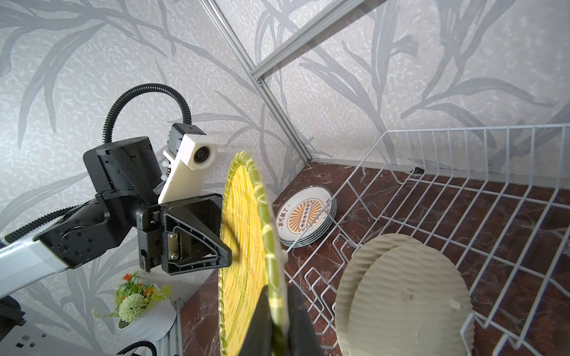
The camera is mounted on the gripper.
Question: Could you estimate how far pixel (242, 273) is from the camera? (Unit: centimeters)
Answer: Approximately 17.3 cm.

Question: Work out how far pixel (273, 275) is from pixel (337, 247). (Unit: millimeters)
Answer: It's about 450 mm.

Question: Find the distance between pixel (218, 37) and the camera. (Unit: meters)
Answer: Its depth is about 0.698 m.

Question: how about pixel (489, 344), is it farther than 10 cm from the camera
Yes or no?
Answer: Yes

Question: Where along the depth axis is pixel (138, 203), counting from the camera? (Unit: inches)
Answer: That's 10.3 in.

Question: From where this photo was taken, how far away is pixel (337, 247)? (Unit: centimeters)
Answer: Approximately 48.3 cm.

